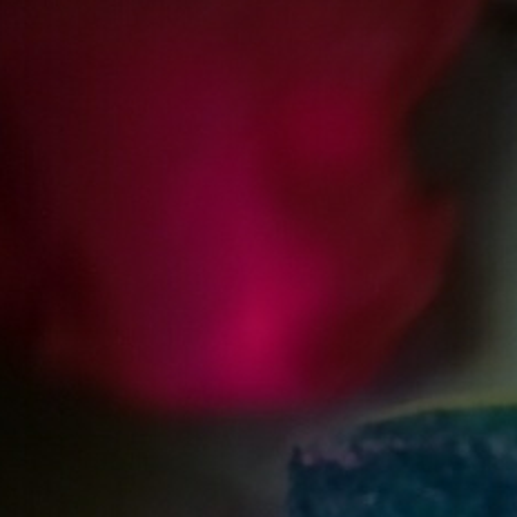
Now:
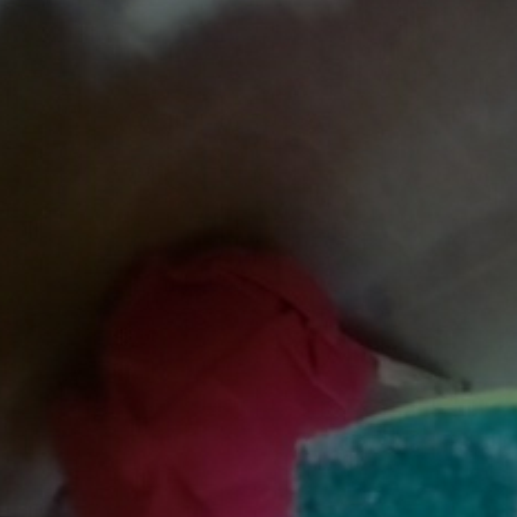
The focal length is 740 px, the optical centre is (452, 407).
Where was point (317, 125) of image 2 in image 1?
out of view
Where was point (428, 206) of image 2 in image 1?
out of view
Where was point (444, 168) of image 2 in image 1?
out of view
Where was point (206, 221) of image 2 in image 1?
out of view
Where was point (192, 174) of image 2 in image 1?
out of view
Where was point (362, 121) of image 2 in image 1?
out of view
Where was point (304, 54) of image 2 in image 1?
out of view
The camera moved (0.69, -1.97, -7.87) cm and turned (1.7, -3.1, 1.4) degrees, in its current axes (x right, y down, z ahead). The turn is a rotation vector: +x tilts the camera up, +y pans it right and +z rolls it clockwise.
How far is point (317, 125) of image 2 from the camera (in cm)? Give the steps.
In image 1: out of view, so can't triangulate
Depth ≈ 11.8 cm
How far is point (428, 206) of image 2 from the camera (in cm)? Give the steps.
In image 1: out of view, so can't triangulate
Depth ≈ 14.7 cm
